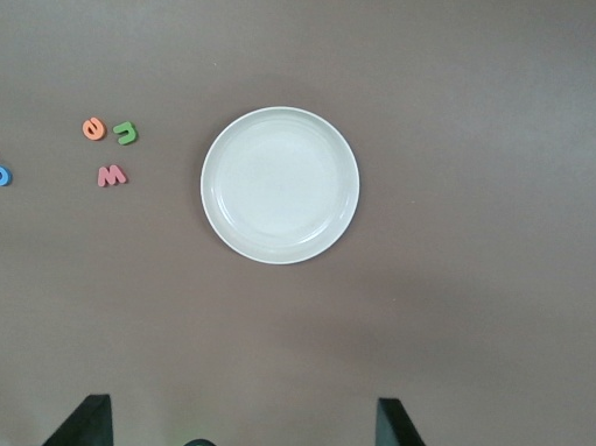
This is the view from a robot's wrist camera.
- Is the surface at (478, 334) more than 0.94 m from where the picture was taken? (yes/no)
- no
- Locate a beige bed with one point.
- not in the image
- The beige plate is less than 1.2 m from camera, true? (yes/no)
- yes
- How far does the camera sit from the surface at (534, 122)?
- 0.592 m
